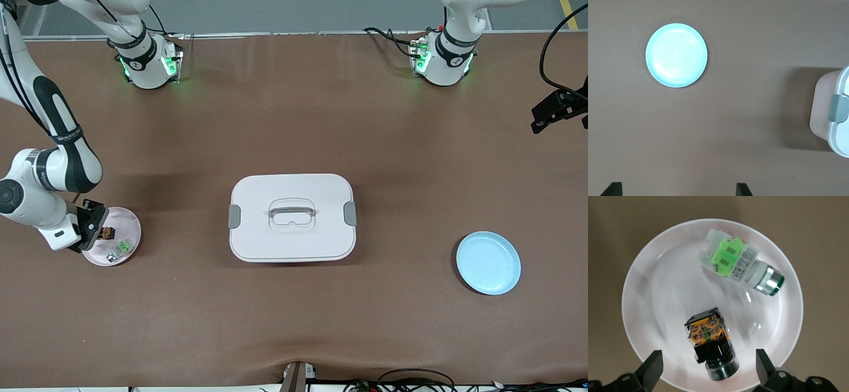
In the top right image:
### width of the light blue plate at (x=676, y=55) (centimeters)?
18.5 cm.

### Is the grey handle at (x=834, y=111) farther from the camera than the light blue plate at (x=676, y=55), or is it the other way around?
The light blue plate.

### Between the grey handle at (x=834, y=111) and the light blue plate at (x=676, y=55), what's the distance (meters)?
0.439 m.

